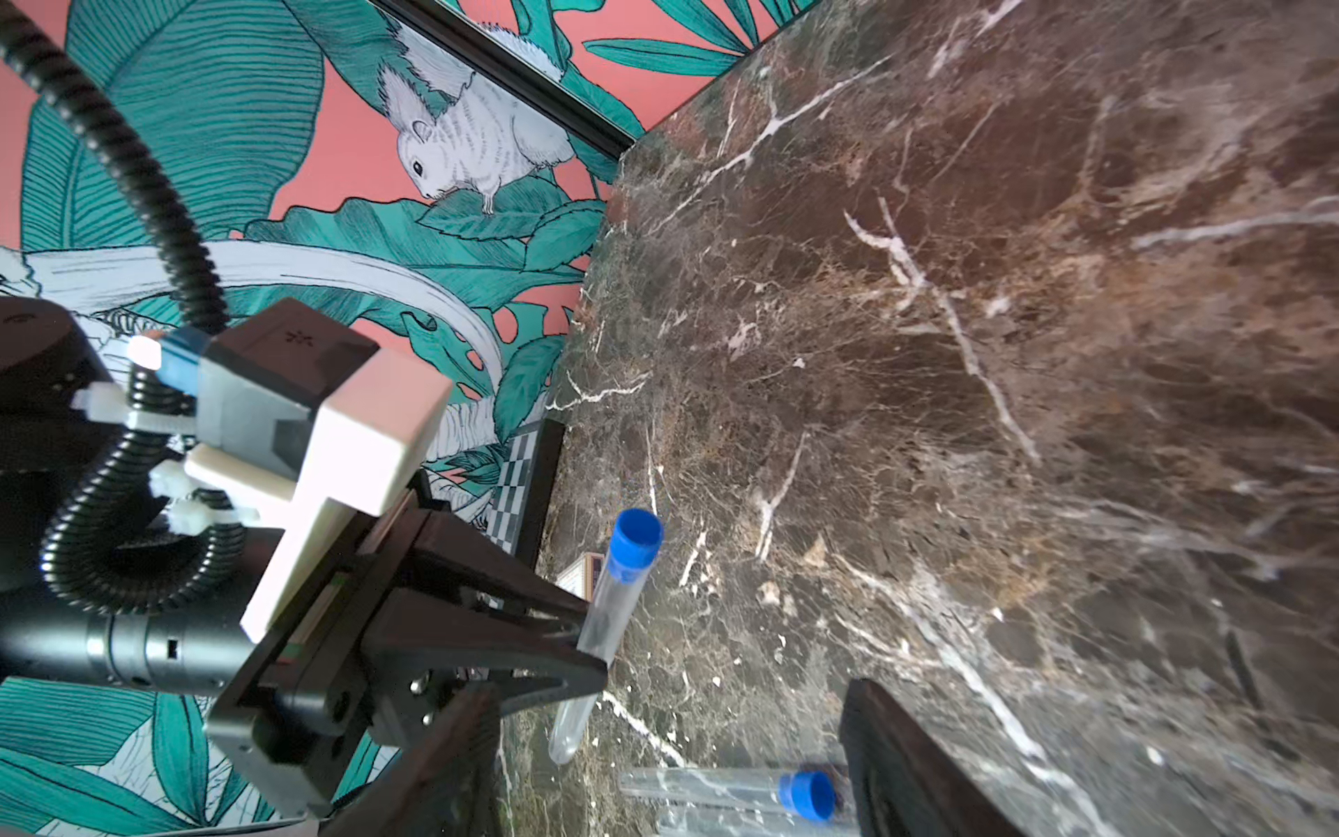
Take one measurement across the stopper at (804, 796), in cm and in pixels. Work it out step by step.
True size ~ 2.4 cm
Opposite edges: (777, 796), (837, 796)
Size in pixels = 837 - 777 = 60 px
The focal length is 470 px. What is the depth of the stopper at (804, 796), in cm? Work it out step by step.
Distance = focal length * true size / size in pixels = 470 * 2.4 / 60 = 18.8 cm
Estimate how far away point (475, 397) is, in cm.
65.7
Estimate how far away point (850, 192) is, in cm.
27.1
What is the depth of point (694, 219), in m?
0.42
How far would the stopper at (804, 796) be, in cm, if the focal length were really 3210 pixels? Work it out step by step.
Distance = focal length * true size / size in pixels = 3210 * 2.4 / 60 = 128.4 cm
